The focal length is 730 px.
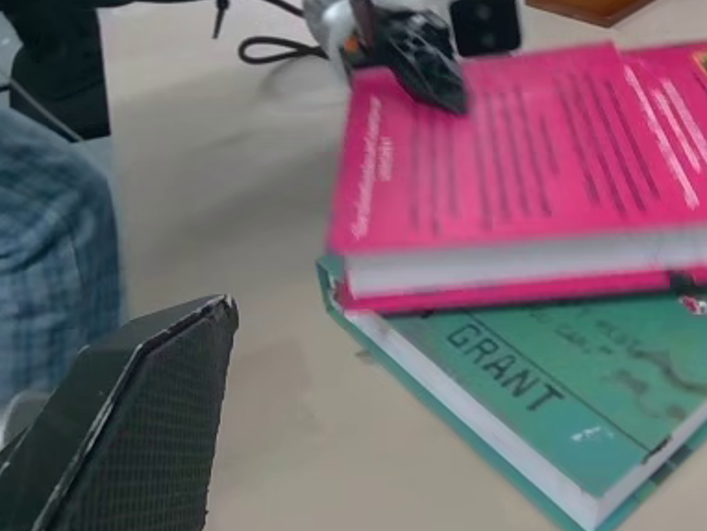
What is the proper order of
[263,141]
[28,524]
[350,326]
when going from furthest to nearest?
1. [263,141]
2. [350,326]
3. [28,524]

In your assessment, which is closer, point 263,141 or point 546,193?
point 546,193

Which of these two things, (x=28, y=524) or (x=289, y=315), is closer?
(x=28, y=524)

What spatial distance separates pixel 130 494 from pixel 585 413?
21.1 cm

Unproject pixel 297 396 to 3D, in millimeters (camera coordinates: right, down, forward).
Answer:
(-23, 55, 311)

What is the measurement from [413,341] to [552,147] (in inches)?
4.54

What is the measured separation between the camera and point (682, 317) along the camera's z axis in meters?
0.281

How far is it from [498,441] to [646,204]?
0.115m

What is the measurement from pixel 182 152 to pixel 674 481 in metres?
0.338

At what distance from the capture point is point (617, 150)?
321 millimetres

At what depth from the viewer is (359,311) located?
0.310 metres

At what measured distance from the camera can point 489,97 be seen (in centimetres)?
37.0

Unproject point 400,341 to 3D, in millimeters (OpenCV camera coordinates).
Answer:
(20, 31, 298)

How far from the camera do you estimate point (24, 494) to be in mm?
63

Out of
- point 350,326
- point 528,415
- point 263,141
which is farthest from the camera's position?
point 263,141

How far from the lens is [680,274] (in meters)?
0.290

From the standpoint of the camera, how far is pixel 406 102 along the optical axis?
37.9cm

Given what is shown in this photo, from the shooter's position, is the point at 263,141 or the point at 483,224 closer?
the point at 483,224

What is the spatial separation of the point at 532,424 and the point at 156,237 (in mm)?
234

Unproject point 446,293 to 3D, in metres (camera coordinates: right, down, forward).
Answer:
(0.039, 0.011, 0.302)

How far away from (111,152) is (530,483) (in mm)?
339

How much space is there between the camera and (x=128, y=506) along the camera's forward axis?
0.230ft

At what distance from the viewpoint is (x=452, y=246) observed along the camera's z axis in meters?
0.290
